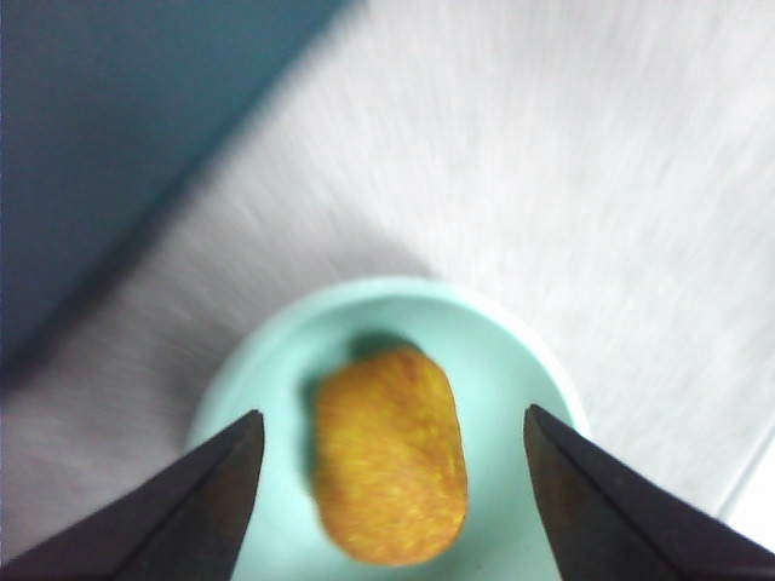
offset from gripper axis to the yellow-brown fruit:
0.003 m left, 0.041 m down
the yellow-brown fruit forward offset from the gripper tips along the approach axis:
0.035 m
